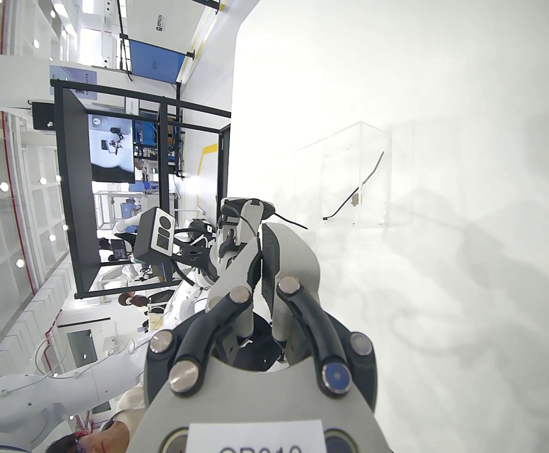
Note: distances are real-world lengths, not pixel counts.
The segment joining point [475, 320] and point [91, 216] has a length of 115.4 centimetres.
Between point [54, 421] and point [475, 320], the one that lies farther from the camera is point [54, 421].
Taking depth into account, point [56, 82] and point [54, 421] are 93.7 centimetres apart.
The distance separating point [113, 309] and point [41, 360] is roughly 111.7 centimetres.
